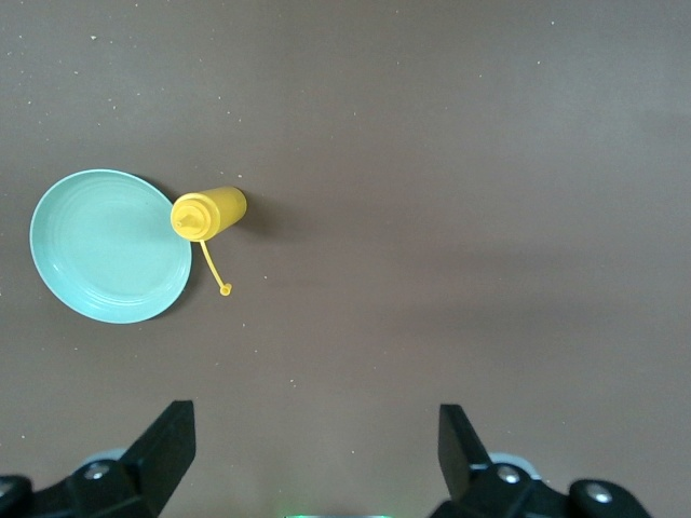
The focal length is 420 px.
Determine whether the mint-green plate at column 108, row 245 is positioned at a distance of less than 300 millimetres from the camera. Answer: No.
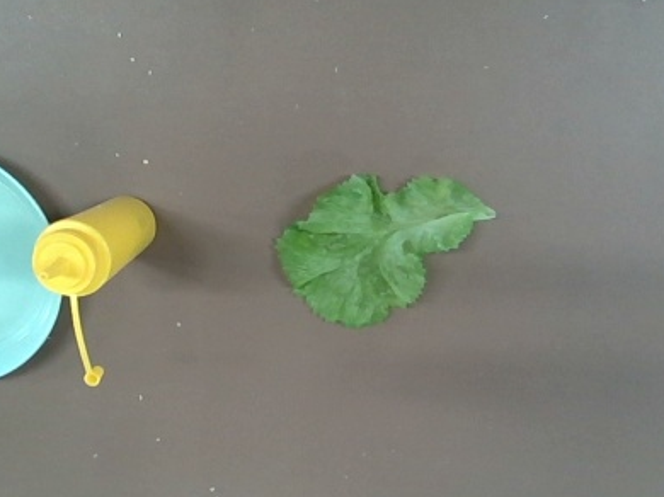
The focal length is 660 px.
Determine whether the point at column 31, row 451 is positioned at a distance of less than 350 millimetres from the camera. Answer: No.
